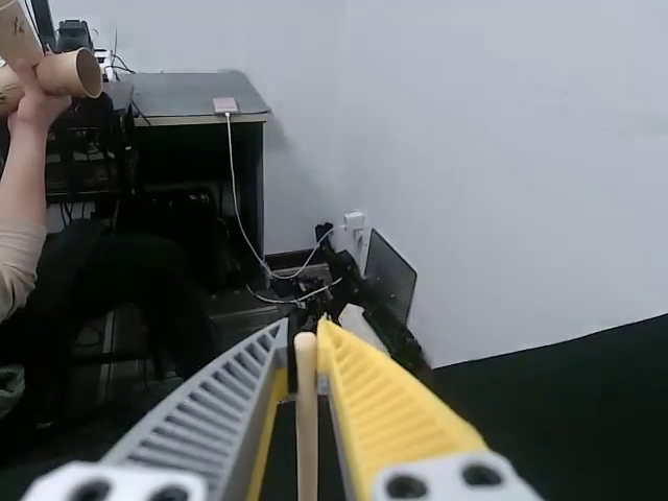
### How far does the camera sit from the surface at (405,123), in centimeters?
126.5 centimeters

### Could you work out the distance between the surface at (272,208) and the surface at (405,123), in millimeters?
760 millimeters

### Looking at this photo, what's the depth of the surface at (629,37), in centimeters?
67.0 centimeters

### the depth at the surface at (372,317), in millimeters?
1569 millimeters

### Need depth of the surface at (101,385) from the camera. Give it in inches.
57.6 inches

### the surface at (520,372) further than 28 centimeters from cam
Yes

